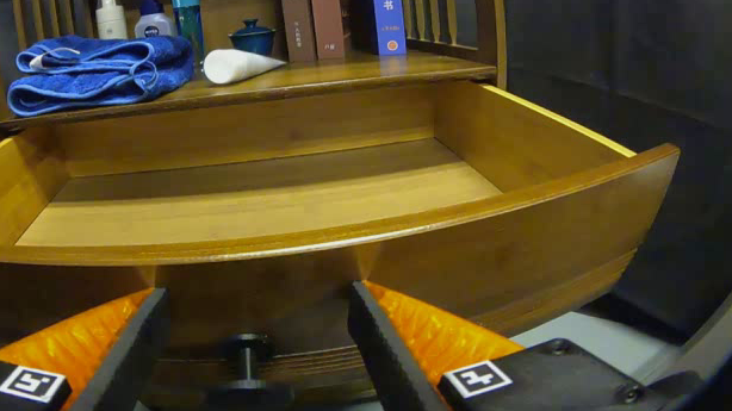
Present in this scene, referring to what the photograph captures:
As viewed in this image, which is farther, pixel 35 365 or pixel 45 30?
pixel 45 30

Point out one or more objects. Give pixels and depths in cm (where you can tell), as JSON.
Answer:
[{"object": "white pump bottle", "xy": [109, 11], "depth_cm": 39.6}, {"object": "small dark knob", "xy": [247, 359]}, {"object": "countertop", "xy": [390, 73], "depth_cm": 36.1}, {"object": "drawer", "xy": [258, 249], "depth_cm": 13.6}, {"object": "small dark blue lidded pot", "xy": [253, 37], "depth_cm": 48.1}, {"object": "teal bottle", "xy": [187, 17], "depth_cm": 43.2}]

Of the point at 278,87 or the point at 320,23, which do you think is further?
the point at 320,23

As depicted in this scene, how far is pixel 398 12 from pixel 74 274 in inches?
19.55

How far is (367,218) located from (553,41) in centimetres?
74.5

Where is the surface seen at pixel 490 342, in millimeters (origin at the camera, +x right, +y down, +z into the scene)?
(39, 47, 105)

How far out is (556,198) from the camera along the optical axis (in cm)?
16.6

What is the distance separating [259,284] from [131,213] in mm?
272

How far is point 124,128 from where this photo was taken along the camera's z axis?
1.233 ft

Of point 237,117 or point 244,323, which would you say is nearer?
point 244,323

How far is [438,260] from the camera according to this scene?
6.34 inches

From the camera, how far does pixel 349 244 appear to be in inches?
5.62

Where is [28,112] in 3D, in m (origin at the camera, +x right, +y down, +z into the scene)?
(-0.329, -0.093, 0.268)

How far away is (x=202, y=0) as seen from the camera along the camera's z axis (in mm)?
528

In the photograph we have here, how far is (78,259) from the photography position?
118 millimetres

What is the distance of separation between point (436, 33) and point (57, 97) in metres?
0.47

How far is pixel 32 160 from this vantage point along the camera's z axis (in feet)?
1.00

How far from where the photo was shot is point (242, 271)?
5.37 inches
